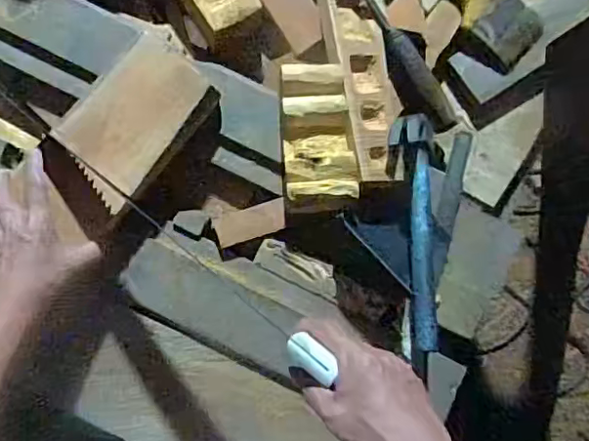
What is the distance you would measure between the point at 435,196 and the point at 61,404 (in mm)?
435

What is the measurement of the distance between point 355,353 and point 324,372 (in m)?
0.026

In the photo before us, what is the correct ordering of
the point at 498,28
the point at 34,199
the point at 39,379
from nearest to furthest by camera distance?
the point at 34,199 < the point at 39,379 < the point at 498,28

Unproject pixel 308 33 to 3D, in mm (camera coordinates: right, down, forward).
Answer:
(15, -217, 630)

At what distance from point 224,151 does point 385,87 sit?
18.9 centimetres

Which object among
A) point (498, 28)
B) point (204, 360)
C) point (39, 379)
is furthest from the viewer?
point (498, 28)

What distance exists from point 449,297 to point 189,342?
28.0 cm

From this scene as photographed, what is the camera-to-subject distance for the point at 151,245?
56.4cm

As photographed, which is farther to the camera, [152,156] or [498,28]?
[498,28]

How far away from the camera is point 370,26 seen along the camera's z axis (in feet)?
2.034

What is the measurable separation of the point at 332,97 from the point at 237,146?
4.52 inches

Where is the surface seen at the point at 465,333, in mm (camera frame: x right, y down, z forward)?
(179, 118, 595)

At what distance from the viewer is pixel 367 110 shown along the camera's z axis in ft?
1.885

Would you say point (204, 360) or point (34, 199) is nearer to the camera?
point (34, 199)

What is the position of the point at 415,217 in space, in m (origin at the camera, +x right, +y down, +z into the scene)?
(0.122, -0.004, 0.567)

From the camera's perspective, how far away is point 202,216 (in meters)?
0.578

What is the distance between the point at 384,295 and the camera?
572 mm

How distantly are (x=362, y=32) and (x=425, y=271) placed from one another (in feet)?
0.899

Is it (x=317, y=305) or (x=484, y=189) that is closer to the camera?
(x=317, y=305)

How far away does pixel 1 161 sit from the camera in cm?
56.6

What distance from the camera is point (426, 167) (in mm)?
584

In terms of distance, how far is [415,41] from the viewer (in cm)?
59.8

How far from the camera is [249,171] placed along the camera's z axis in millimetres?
594
